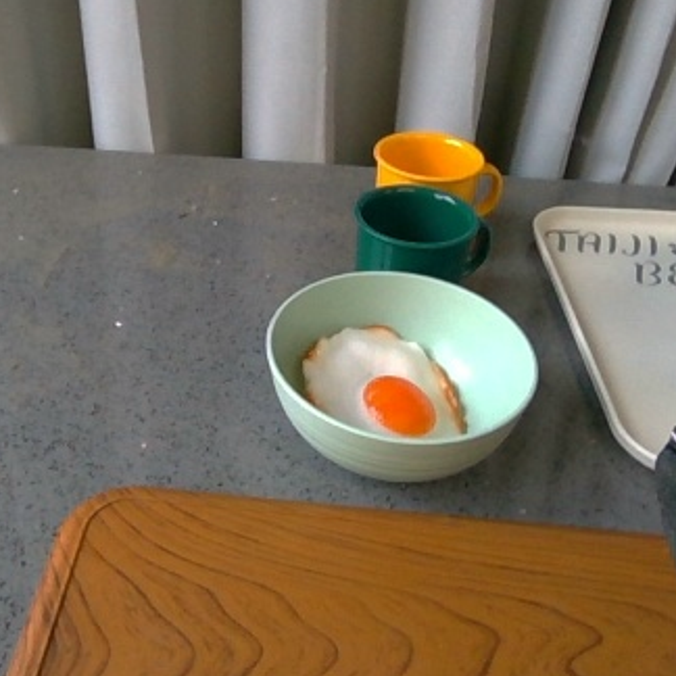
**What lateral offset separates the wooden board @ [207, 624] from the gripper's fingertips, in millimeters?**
21 millimeters to the left

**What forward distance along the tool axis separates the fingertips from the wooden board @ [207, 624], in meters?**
0.132 meters

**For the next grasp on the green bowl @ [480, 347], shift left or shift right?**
right

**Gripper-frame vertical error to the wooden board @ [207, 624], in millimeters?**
209 millimeters down

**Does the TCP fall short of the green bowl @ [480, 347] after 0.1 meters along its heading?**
yes

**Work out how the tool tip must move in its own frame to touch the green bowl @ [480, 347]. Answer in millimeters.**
117 millimeters to the right, 181 millimeters down, 278 millimeters forward

